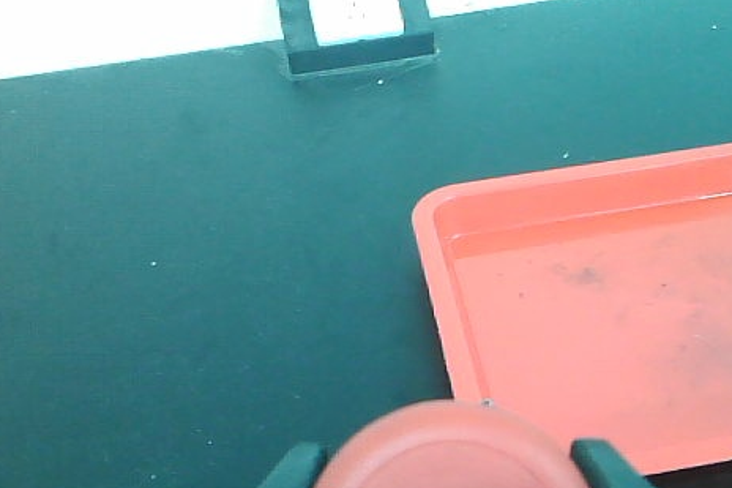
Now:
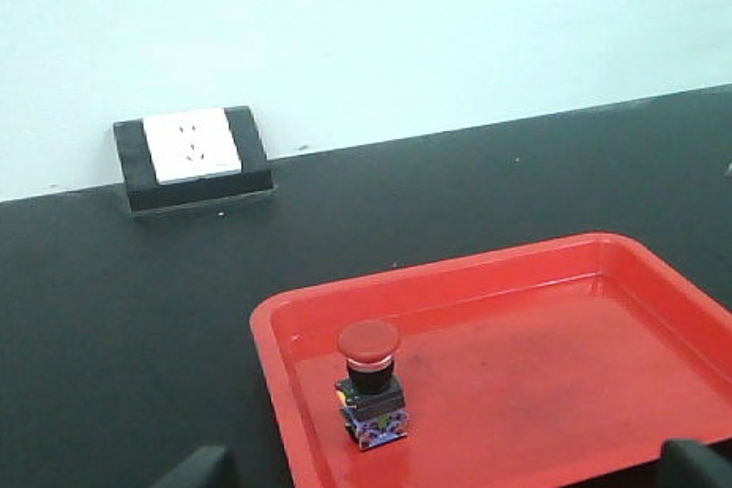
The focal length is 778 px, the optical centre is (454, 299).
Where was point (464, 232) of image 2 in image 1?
[647, 119]
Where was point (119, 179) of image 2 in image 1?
[278, 36]
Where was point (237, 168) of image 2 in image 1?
[399, 29]
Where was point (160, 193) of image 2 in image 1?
[319, 55]
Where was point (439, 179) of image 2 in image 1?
[620, 49]
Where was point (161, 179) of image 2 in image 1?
[321, 39]
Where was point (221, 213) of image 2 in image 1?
[381, 82]
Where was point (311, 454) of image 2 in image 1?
[476, 381]
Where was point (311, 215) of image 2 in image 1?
[476, 88]
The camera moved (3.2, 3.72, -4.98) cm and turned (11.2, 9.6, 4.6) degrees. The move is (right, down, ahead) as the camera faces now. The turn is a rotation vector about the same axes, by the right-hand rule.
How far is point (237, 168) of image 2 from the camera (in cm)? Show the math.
Match in image 1: (399, 29)
Lens distortion: small
Corrected for the turn = (399, 29) rotated by (-11.2, -9.6, -4.6) degrees = (255, 196)
Disparity in y = 196 - 168 = 28 px
Pixels from centre = 196 - 299 = -103 px
Depth = (focal length * move down - pixels from centre * move ahead) / disparity = (778 * 3.72 - (-103) * (-4.98)) / 28 = (2894.16 - 512.94) / 28 = 2381.22 / 28 = 85.0 cm
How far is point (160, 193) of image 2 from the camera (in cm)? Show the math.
Match in image 1: (319, 55)
Lens distortion: small
Corrected for the turn = (319, 55) rotated by (-11.2, -9.6, -4.6) degrees = (174, 224)
Disparity in y = 224 - 193 = 31 px
Pixels from centre = 224 - 299 = -75 px
Depth = (focal length * move down - pixels from centre * move ahead) / disparity = (778 * 3.72 - (-75) * (-4.98)) / 31 = (2894.16 - 373.5) / 31 = 2520.66 / 31 = 81.3 cm
